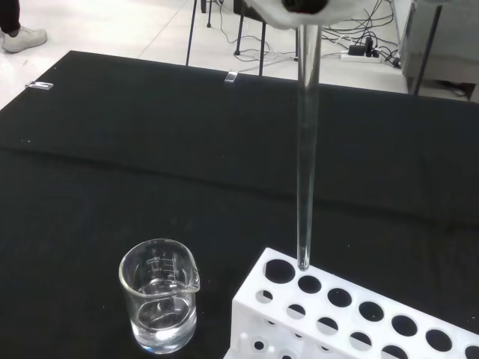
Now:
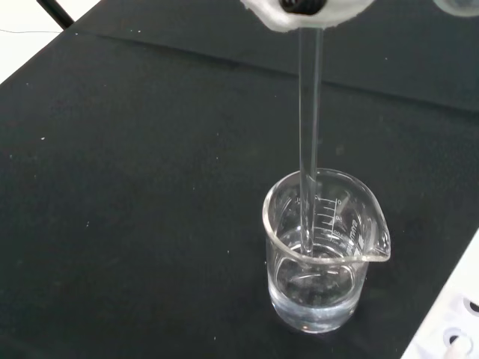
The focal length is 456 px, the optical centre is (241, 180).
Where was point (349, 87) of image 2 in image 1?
[196, 178]
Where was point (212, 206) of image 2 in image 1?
[92, 276]
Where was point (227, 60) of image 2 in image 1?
[103, 162]
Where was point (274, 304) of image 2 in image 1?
[138, 342]
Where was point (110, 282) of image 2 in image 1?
[10, 341]
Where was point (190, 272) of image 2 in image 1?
[74, 326]
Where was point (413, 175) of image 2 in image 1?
[238, 238]
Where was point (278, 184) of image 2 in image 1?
[129, 252]
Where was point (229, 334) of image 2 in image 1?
out of view
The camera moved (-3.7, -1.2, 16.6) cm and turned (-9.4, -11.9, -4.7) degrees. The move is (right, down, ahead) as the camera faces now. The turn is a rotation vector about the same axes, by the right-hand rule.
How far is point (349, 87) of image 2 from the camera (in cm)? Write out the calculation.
Same point in image 1: (196, 178)
Lens distortion: small
With the camera's turn undone = (196, 178) rotated by (9.4, 11.9, 4.7) degrees = (295, 102)
Parallax in x = 295 − 349 = -54 px
Pixels from centre = 295 − 241 = 54 px
Depth = (focal length × move right − pixels from centre × move ahead) / parallax = (456 × (-3.7) − 54 × 16.6) / (-54) = (-1687.2 − 896.4) / (-54) = -2583.6 / (-54) = 47.8 cm
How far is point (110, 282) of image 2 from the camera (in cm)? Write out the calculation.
Same point in image 1: (10, 341)
Lens distortion: small
With the camera's turn undone = (10, 341) rotated by (9.4, 11.9, 4.7) degrees = (118, 238)
Parallax in y = 238 − 282 = -44 px
Pixels from centre = 238 − 180 = 58 px
Depth = (focal length × move down − pixels from centre × move ahead) / parallax = (456 × (-1.2) − 58 × 16.6) / (-44) = (-547.2 − 962.8) / (-44) = -1510 / (-44) = 34.3 cm
